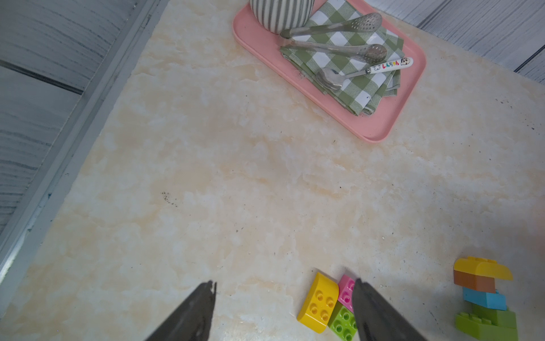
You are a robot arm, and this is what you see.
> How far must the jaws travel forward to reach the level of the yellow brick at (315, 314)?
0.080 m
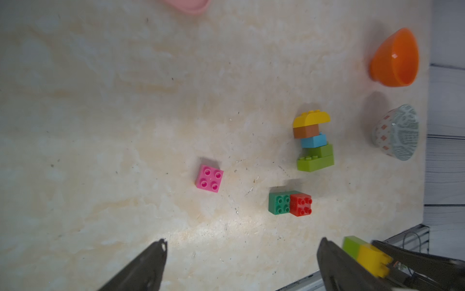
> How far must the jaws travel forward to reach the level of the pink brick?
0.131 m
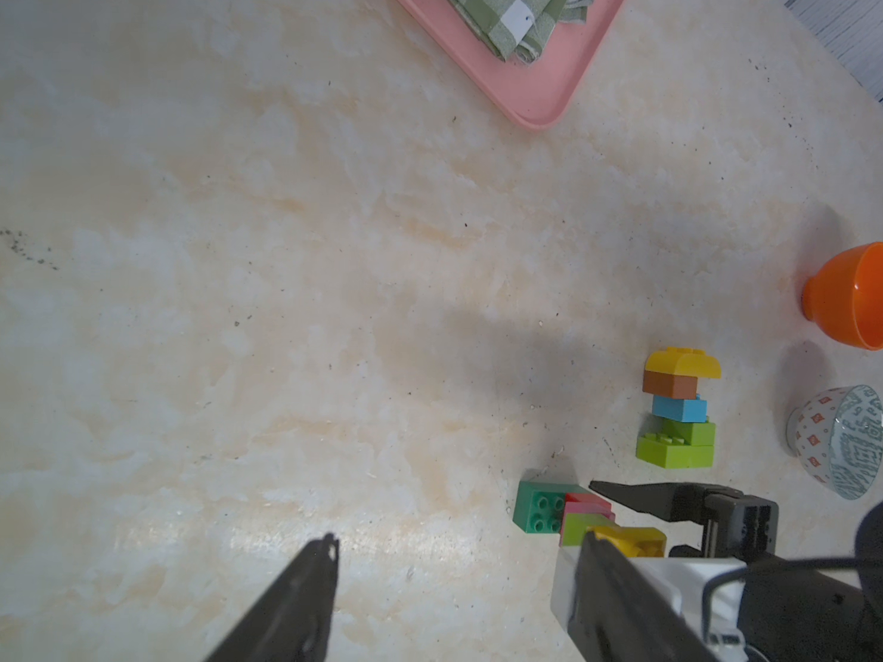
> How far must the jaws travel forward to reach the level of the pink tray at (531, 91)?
0.287 m
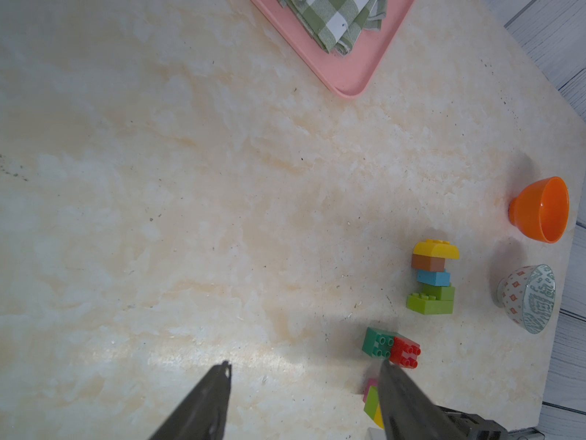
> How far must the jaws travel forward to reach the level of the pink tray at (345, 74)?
0.279 m
